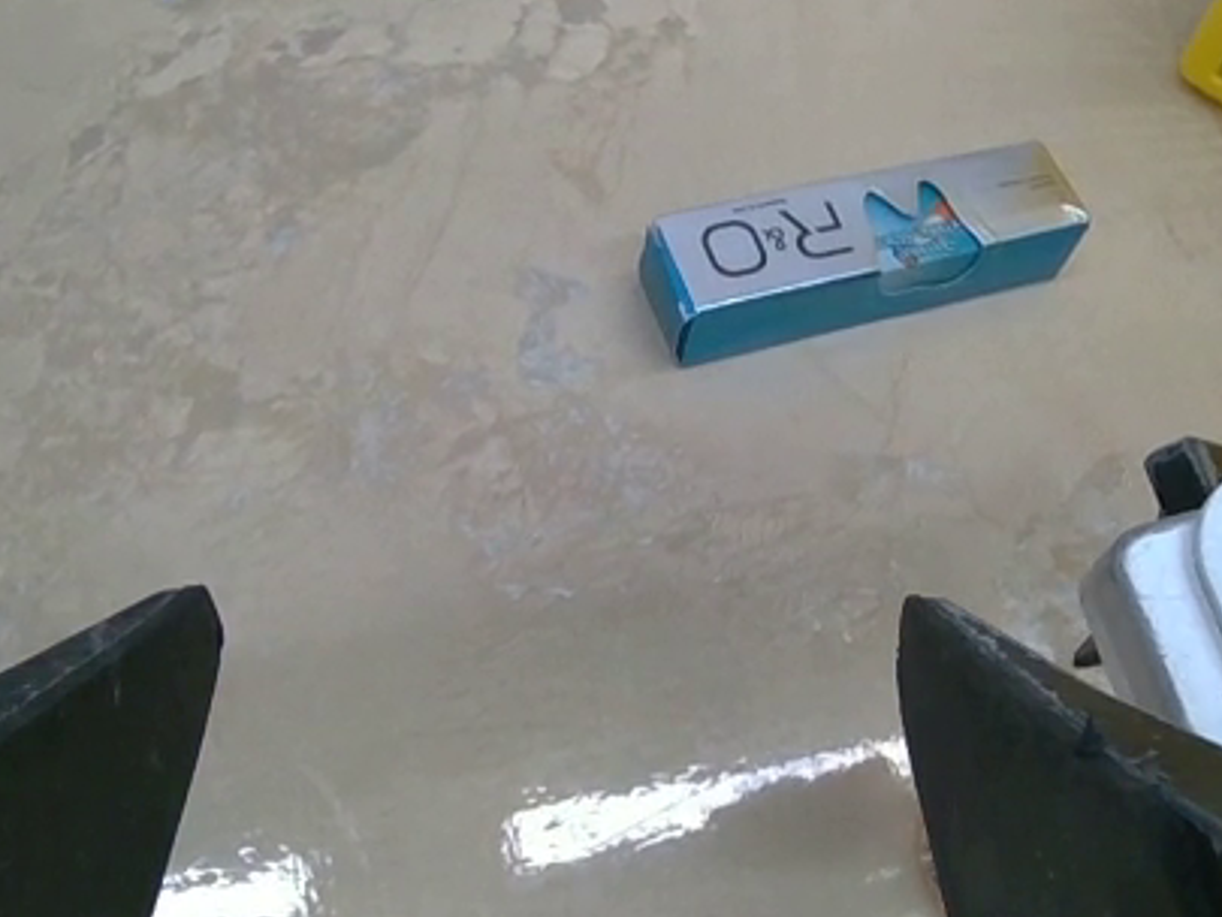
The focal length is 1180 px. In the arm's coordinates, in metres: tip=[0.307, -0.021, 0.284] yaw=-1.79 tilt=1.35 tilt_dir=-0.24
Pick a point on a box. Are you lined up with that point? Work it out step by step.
Box: at (767, 269)
Where the gripper would land if lowered vertically: (498, 899)
Gap right in the image ≈ 0.095 m
Gap up in the image ≈ 0.229 m
Image right, in the arm's axes = (cos(yaw), sin(yaw)) = (cos(-1.79), sin(-1.79)) = (-0.217, -0.976)
Image up, in the arm's axes = (-sin(yaw), cos(yaw)) = (0.976, -0.217)
Move = gap right × image right + gap up × image up = 0.095 × (-0.217, -0.976) + 0.229 × (0.976, -0.217) = (0.203, -0.142) m
New position = tip + move = (0.307, -0.021) + (0.203, -0.142) = (0.510, -0.163) m
Length of the move = √(0.203² + (-0.142)²) = 0.248 m
Lined up (within 0.02 m)? 0.248 ≥ 0.02, so no
